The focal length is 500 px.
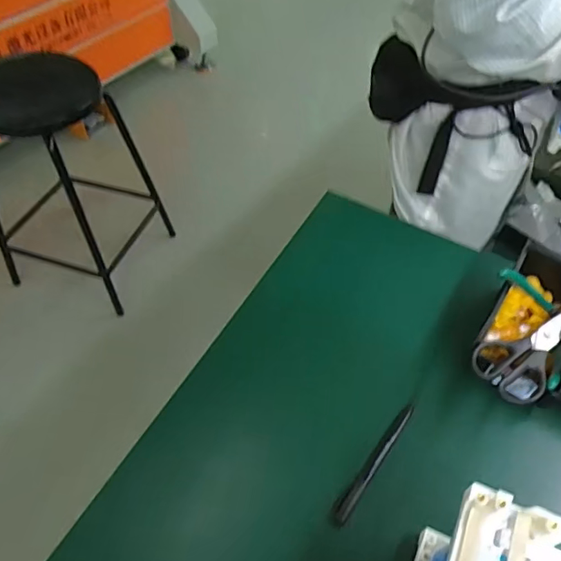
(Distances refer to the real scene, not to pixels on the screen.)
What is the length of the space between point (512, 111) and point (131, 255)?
1141 millimetres

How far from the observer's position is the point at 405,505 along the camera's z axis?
1.502ft

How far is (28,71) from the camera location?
1205mm

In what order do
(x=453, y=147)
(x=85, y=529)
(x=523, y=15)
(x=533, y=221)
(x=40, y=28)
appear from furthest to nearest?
1. (x=40, y=28)
2. (x=533, y=221)
3. (x=453, y=147)
4. (x=523, y=15)
5. (x=85, y=529)

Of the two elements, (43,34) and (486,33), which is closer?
(486,33)

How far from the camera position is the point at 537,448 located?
512 millimetres

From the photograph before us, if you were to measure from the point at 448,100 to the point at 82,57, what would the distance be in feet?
5.913

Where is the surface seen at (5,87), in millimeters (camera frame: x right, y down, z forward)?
(-612, -427, 1195)

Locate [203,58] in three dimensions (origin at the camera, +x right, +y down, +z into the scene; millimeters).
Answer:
(-363, -1067, 2533)

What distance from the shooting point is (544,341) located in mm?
542

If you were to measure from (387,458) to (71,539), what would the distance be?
0.303 meters

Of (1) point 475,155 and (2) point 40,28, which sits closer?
(1) point 475,155

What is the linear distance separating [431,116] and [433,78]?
61 mm

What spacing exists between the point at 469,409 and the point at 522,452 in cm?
7.1

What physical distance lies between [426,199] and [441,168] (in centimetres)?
6.3

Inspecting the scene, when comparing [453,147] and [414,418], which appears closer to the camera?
[414,418]

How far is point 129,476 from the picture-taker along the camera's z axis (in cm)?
47.9

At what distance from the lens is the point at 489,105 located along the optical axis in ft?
2.579

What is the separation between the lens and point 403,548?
17.05 inches

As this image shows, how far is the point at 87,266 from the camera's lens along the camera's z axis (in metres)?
1.695

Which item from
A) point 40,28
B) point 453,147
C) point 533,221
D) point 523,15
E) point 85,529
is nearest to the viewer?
point 85,529

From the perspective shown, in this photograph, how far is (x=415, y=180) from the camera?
2.916ft

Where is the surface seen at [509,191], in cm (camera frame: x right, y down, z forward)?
(43.2, -16.6, 92.4)
